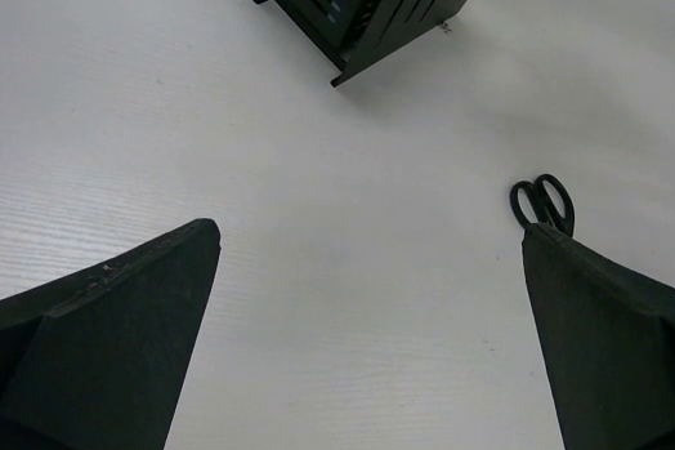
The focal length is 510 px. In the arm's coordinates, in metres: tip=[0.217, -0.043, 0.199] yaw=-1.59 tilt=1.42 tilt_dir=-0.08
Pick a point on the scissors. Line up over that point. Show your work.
Scissors: pixel (536, 191)
Where the gripper would land: (253, 348)
Gap right in the image ≈ 0.227 m
Gap up in the image ≈ 0.151 m
Image right, in the arm's axes = (cos(yaw), sin(yaw)) = (cos(-1.59), sin(-1.59)) = (-0.019, -1.000)
Image up, in the arm's axes = (-sin(yaw), cos(yaw)) = (1.000, -0.019)
Move = gap right × image right + gap up × image up = 0.227 × (-0.019, -1.000) + 0.151 × (1.000, -0.019) = (0.147, -0.230) m
New position = tip + move = (0.217, -0.043) + (0.147, -0.230) = (0.364, -0.273) m
Length of the move = √(0.147² + (-0.230)²) = 0.273 m
Lined up to begin with (within 0.02 m)? 0.273 ≥ 0.02, so no
